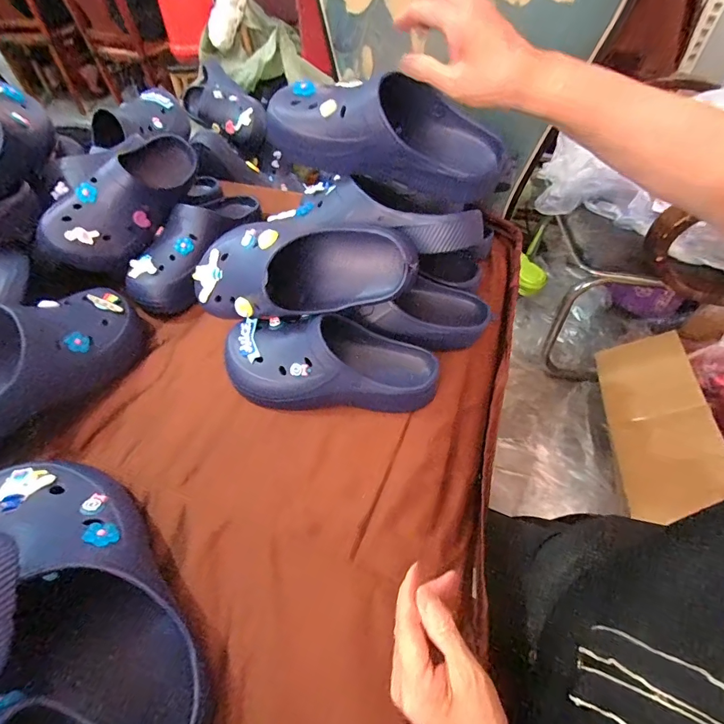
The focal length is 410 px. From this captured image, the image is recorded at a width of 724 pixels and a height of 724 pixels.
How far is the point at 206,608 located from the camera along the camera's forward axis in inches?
14.17

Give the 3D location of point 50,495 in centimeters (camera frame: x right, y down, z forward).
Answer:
(-28.7, 12.3, 37.3)

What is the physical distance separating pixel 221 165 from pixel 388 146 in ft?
1.87

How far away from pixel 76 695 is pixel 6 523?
0.16 m

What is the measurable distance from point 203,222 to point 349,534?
491 millimetres

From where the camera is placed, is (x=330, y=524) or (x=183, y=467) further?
(x=183, y=467)

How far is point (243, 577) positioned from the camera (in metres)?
0.38

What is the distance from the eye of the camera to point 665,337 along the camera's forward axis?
3.286 ft

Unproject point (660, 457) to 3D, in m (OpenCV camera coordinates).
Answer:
(0.608, 0.195, 0.826)

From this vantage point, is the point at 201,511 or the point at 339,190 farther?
the point at 339,190

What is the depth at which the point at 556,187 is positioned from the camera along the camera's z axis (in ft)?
3.55

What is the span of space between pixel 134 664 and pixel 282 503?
16.5cm

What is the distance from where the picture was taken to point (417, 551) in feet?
1.28

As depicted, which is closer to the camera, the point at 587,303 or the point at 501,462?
the point at 501,462

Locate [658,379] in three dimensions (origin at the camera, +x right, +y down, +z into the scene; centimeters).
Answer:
(71.2, 4.3, 97.4)

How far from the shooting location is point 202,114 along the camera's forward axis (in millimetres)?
1086

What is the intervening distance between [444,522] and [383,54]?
705 mm

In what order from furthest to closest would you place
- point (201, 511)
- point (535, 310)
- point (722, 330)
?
point (535, 310)
point (722, 330)
point (201, 511)

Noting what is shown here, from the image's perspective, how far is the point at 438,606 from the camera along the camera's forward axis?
291 mm

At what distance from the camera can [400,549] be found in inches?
15.41

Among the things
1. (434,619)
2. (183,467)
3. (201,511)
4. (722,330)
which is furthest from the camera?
(722,330)

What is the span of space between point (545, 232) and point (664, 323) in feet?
2.54

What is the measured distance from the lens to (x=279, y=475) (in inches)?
17.04
